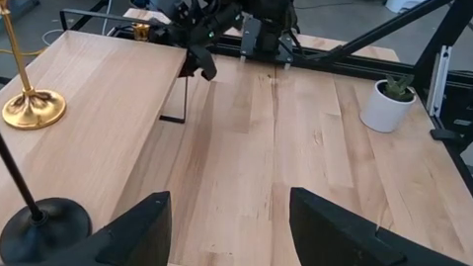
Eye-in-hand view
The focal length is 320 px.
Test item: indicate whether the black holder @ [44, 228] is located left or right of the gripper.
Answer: Left
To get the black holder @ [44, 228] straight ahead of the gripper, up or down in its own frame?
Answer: Down
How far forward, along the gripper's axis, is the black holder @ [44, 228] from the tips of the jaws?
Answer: Approx. 12.5 cm
